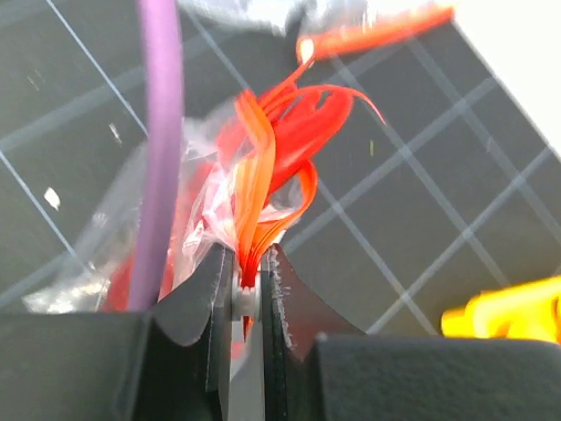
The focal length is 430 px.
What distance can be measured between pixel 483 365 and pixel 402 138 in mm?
462

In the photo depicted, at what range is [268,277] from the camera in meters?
0.107

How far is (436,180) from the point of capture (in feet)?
1.558

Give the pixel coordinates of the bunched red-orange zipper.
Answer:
[273, 153]

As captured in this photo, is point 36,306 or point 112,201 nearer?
point 36,306

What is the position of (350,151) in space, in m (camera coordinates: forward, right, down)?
(0.444, 0.071, -0.060)

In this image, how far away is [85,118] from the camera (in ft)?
1.174

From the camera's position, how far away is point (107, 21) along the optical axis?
0.384 metres

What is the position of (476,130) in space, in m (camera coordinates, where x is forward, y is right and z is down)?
(0.513, 0.227, -0.093)

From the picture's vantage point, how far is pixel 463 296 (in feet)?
1.483

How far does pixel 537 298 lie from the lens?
40.6cm

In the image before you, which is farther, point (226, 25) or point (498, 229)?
point (498, 229)

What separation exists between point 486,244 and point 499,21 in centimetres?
27.3

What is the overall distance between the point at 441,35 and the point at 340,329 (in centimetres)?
53.9

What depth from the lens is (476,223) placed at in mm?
480

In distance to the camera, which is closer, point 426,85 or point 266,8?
point 266,8

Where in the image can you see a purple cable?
(159, 125)

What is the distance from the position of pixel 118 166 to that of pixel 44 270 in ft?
0.333

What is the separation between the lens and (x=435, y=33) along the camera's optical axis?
1.731 ft
